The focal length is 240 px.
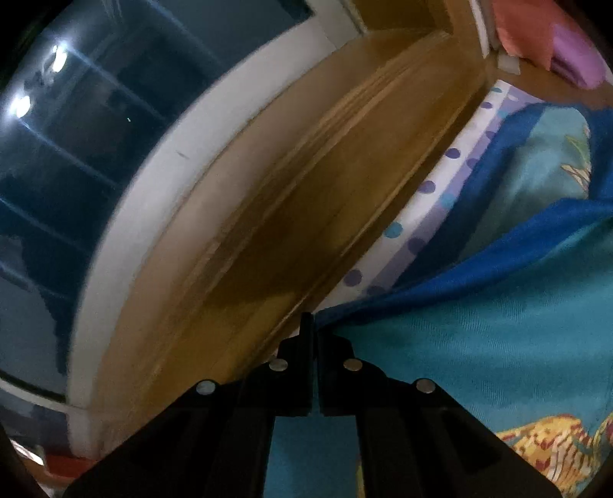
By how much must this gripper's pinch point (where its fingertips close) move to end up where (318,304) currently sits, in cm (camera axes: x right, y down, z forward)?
(0.5, -0.5, 2.9)

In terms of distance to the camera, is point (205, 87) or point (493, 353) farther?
point (205, 87)

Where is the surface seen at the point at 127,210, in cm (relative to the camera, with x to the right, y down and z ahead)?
(-17.3, -4.6, 16.9)

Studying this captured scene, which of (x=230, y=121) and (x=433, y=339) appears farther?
(x=230, y=121)

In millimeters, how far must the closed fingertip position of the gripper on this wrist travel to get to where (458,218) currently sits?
115

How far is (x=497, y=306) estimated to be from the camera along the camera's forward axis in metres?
0.099

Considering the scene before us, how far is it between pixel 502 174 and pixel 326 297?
0.528 ft

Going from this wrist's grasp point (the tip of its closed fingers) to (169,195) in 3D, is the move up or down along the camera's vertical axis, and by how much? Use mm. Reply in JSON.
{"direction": "up", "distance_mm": 96}

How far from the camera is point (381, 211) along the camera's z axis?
0.154m

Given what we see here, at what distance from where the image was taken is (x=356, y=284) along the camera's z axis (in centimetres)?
15.0

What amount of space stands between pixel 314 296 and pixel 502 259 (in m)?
0.124

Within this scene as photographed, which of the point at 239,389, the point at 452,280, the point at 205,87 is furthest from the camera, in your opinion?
the point at 205,87

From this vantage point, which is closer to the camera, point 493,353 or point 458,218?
point 493,353

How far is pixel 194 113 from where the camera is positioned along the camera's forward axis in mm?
161

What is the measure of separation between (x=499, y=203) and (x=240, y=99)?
0.753 feet

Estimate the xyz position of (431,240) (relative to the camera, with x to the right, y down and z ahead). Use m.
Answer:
(0.078, -0.011, 0.136)

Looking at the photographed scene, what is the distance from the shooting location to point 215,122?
0.575ft

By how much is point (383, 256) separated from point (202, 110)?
196 millimetres

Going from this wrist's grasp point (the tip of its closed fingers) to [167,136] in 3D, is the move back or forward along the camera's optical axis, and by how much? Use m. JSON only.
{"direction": "forward", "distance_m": 0.031}

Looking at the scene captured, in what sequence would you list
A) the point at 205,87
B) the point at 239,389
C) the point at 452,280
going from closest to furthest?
the point at 239,389 < the point at 452,280 < the point at 205,87

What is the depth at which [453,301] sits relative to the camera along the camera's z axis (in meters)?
0.114

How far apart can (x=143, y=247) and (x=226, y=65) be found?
0.191m

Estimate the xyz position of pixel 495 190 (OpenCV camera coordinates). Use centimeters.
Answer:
(13.0, -4.7, 12.1)

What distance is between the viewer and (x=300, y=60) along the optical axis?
0.569ft

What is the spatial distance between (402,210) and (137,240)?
0.780 ft

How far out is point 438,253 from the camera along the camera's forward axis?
131 millimetres

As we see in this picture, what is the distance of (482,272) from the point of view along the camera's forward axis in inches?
4.13
